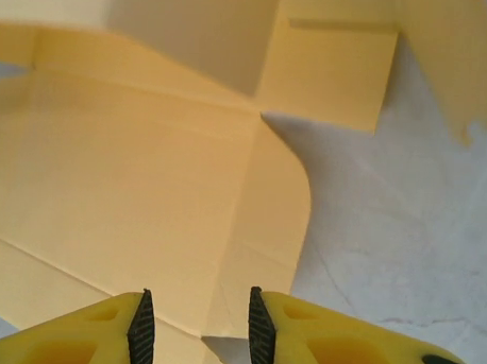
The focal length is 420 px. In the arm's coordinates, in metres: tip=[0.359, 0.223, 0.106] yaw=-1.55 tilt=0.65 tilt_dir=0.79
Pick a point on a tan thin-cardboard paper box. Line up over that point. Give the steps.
Tan thin-cardboard paper box: pixel (121, 168)
Going straight down, the gripper lands at: (302, 238)
Offset right in the picture ≈ -0.091 m
Offset up in the picture ≈ 0.029 m
Picture right, in the arm's axes = (cos(yaw), sin(yaw)) = (cos(-1.55), sin(-1.55)) = (0.021, -1.000)
Picture up, in the arm's axes = (-sin(yaw), cos(yaw)) = (1.000, 0.021)
Move = offset right × picture right + offset up × picture up = -0.091 × (0.021, -1.000) + 0.029 × (1.000, 0.021) = (0.027, 0.092) m
Goal = tip + move = (0.359, 0.223) + (0.027, 0.092) = (0.386, 0.315) m
Distance to move = √(0.027² + 0.092²) = 0.096 m
Already lined up (within 0.02 m)? 0.096 ≥ 0.02, so no
